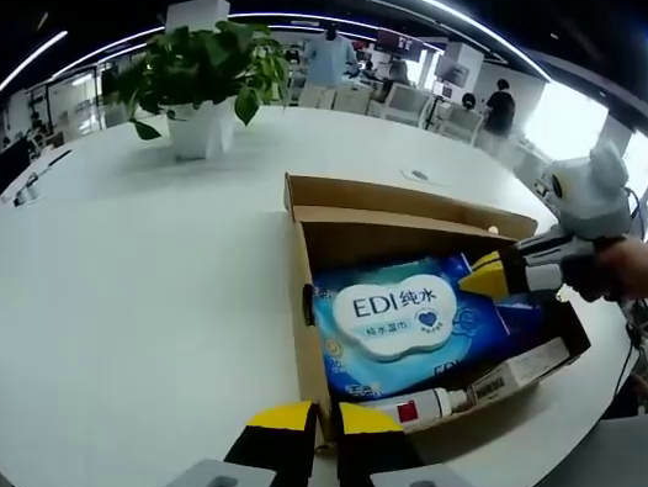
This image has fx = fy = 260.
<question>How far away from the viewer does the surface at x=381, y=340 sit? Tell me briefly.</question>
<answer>The range from the camera to the surface at x=381, y=340 is 18.2 centimeters.</answer>
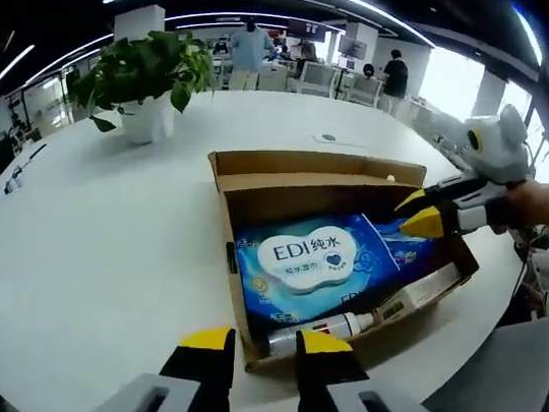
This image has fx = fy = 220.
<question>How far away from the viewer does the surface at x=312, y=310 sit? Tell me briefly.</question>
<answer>The range from the camera to the surface at x=312, y=310 is 17.7 centimeters.</answer>
